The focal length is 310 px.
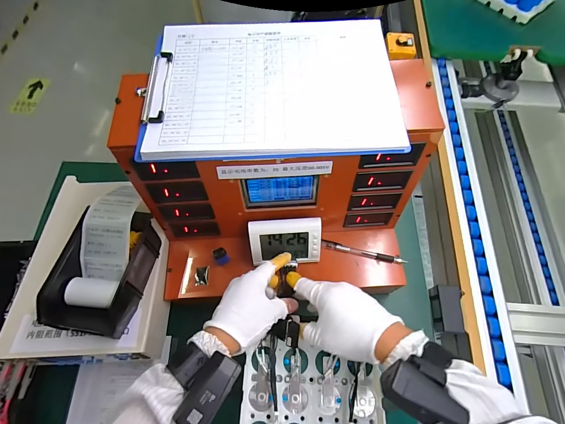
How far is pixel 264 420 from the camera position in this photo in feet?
1.263

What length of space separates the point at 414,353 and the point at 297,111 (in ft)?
0.955

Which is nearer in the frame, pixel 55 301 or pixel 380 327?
pixel 380 327

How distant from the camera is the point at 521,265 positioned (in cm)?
103.2

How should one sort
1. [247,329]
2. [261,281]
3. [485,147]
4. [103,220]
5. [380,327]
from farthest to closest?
[485,147] > [103,220] > [261,281] > [247,329] > [380,327]

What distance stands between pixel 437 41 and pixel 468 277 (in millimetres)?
868

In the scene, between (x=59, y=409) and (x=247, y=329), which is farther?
(x=59, y=409)

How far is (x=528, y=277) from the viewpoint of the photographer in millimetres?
1000

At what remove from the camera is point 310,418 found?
1.263ft

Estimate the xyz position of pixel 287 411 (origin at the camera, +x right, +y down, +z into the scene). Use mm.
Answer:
(7, 249, 388)

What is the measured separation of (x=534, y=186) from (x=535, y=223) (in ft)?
0.450

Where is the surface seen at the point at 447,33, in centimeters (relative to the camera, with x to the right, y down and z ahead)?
(54.5, -59.0, 102.3)

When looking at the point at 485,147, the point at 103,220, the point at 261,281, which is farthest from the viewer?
the point at 485,147

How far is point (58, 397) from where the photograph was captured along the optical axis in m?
0.527

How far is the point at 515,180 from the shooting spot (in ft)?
3.638

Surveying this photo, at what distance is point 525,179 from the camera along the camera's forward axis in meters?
1.104

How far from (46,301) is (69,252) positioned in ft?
0.232

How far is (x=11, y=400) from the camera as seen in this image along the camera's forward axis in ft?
1.405

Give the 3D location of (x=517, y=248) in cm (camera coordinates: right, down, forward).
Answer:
(80.5, 12.5, 106.1)

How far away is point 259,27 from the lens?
1.426 ft

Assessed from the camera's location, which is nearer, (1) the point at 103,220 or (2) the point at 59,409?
(1) the point at 103,220

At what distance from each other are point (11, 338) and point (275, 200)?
0.425 metres

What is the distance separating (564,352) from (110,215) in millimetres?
1193
